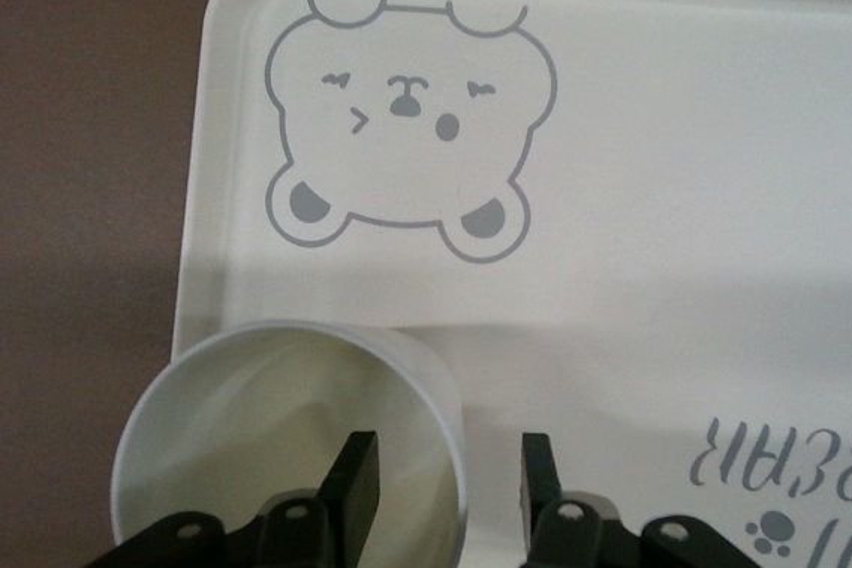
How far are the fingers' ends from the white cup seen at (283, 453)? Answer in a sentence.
It's 5.2 centimetres.
